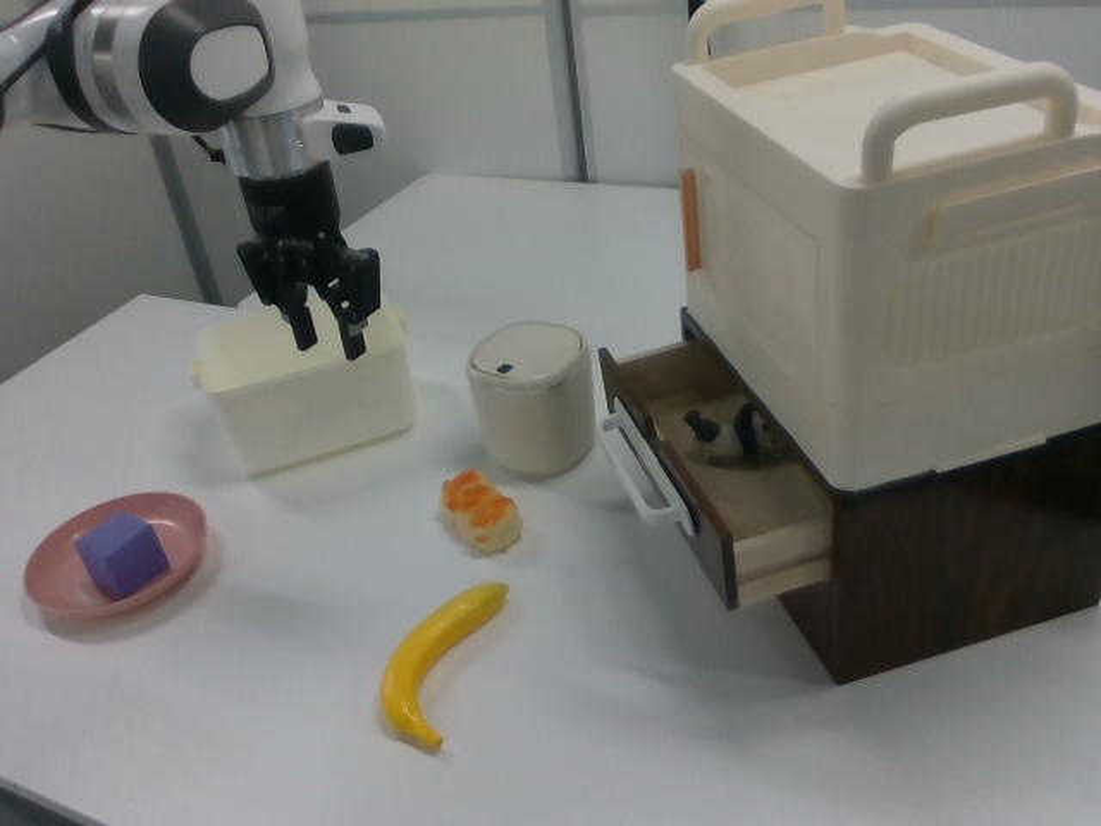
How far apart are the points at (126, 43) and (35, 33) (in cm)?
9.1
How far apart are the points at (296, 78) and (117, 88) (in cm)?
14.2
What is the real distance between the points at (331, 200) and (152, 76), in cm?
19.6
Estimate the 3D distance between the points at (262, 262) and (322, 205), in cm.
10.6
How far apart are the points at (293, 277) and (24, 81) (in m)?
0.256
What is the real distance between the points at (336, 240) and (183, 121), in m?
0.182
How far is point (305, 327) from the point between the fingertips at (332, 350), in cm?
3.3
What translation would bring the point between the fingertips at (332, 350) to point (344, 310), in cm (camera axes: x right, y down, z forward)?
2.1, -3.1, -5.1
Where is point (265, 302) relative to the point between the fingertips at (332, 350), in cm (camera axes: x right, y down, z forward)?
-5.8, -4.3, -1.1
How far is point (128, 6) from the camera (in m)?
0.705
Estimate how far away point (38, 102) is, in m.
0.744
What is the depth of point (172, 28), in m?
0.693
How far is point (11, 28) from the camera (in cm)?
73.5
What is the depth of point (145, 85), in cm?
69.6
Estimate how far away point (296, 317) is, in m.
0.944
